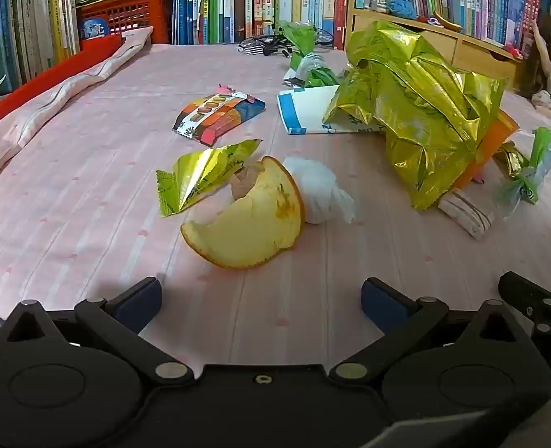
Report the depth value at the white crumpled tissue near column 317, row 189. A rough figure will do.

17 cm

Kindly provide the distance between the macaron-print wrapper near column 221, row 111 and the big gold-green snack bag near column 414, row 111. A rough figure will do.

16 cm

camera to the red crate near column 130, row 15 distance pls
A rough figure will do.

47 cm

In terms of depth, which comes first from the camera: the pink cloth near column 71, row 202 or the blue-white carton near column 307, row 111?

the pink cloth

